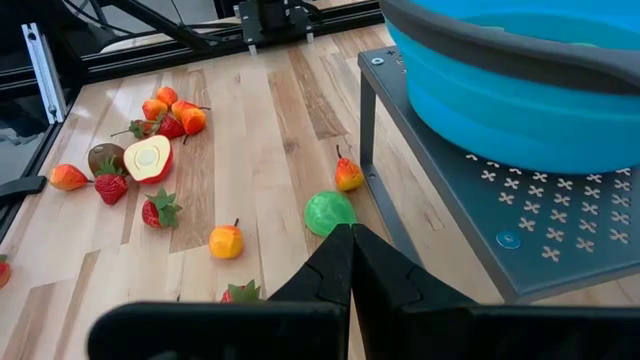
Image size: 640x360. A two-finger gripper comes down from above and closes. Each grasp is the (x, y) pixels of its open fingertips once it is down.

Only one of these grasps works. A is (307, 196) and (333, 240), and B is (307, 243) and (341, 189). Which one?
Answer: A

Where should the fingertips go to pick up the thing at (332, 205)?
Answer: [[299, 224], [357, 203]]

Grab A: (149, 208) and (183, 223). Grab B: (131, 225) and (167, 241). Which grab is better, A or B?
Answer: A

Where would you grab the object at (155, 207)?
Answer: [[126, 227], [204, 210]]

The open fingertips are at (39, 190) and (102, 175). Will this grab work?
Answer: No

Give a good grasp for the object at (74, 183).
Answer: [[60, 199], [80, 167]]

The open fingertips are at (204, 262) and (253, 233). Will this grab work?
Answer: Yes

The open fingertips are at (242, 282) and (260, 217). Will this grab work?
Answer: No

